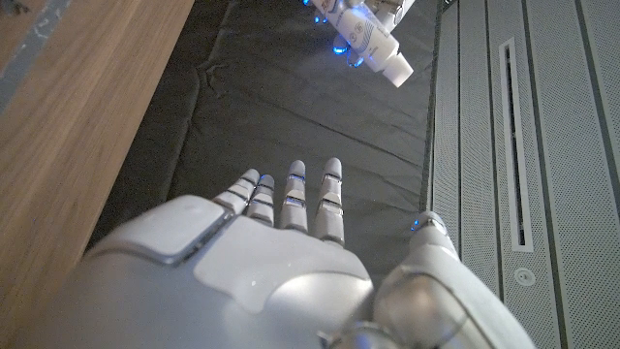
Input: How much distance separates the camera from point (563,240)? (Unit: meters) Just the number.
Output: 0.966
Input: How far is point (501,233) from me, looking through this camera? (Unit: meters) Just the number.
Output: 1.137
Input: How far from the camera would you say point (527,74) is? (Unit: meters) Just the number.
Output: 1.304
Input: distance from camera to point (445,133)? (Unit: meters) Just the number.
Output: 1.562
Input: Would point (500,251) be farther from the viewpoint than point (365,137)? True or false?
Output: true
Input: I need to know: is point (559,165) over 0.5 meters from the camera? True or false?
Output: true
